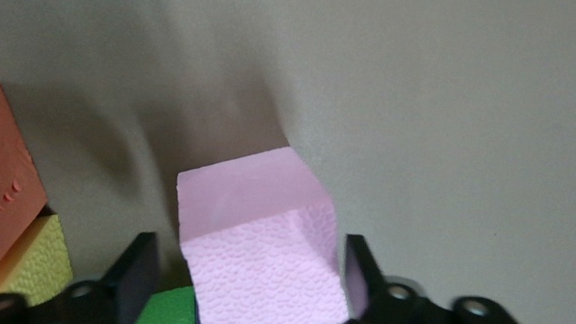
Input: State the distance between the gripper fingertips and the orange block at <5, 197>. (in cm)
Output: roughly 10.2 cm
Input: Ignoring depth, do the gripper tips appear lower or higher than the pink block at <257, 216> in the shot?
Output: In the shot, the gripper tips appear lower than the pink block at <257, 216>.
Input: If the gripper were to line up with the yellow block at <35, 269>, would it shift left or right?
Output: Pretty sure it's left.
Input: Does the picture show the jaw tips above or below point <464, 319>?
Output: The jaw tips appear above point <464, 319> in the picture.
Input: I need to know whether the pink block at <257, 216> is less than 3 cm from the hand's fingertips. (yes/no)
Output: No.
